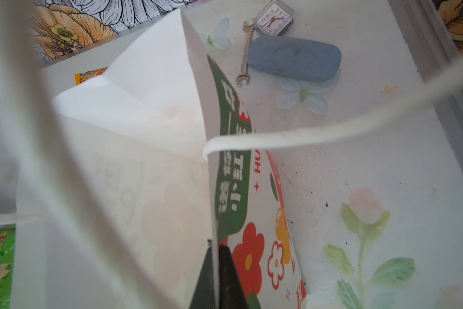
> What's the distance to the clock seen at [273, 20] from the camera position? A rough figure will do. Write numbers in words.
three hundred seventy-five millimetres
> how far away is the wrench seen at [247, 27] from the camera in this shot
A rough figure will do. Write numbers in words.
four hundred sixteen millimetres
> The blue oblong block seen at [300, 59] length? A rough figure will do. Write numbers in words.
one hundred fifty-six millimetres
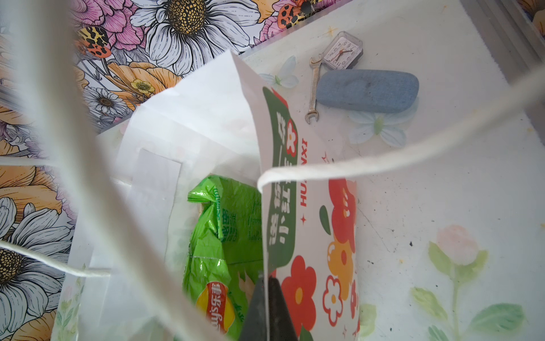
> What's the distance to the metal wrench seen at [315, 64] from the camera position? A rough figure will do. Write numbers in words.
four hundred eight millimetres
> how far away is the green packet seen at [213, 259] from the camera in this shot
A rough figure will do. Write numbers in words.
one hundred ninety-eight millimetres
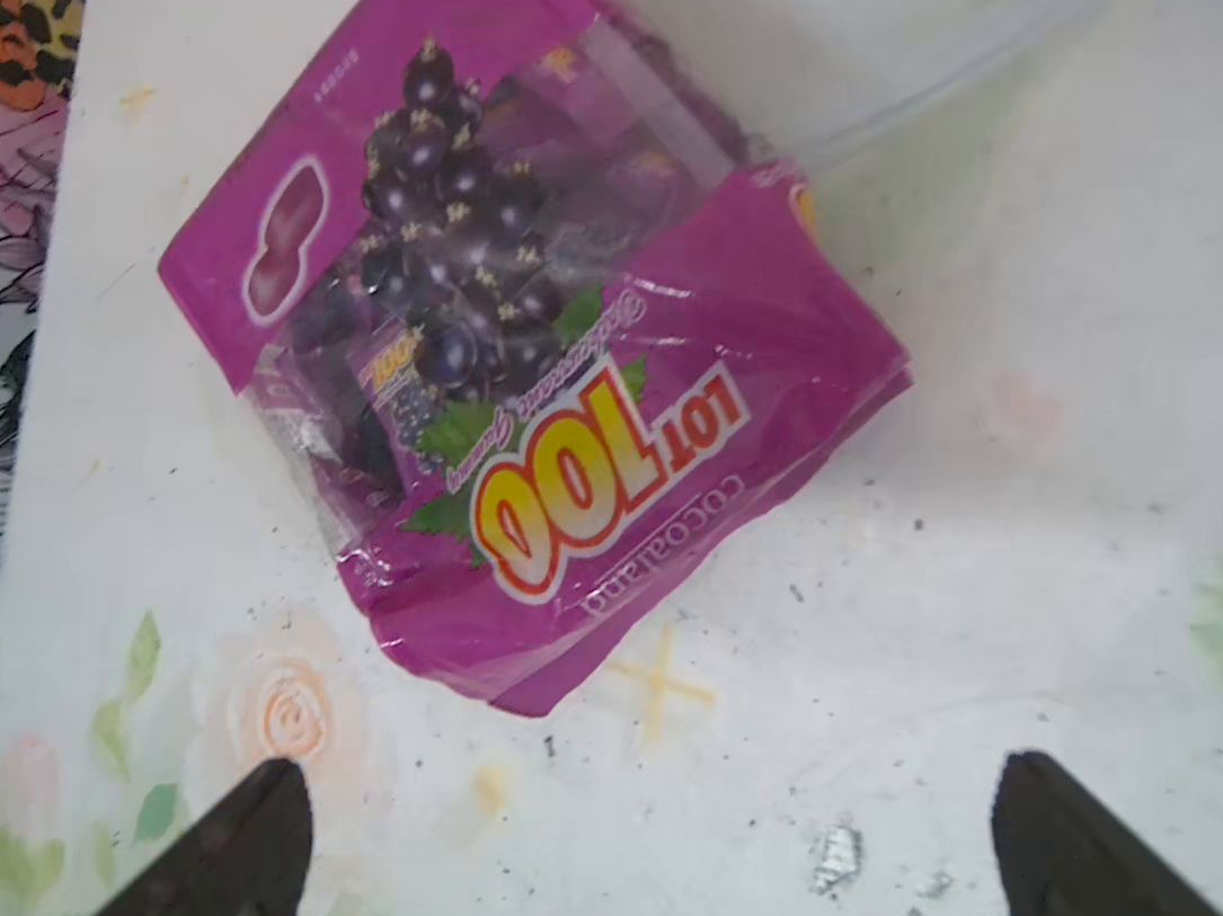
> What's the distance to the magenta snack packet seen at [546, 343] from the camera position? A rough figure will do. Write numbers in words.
one hundred sixty-one millimetres
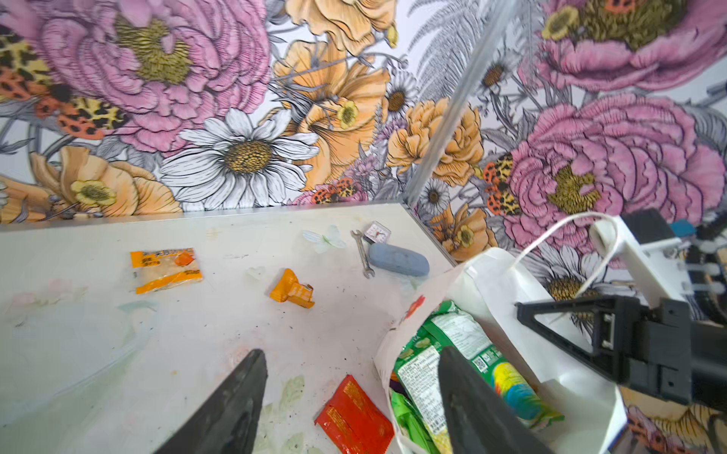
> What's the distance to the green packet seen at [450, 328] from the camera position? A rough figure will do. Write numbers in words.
two hundred ninety-eight millimetres
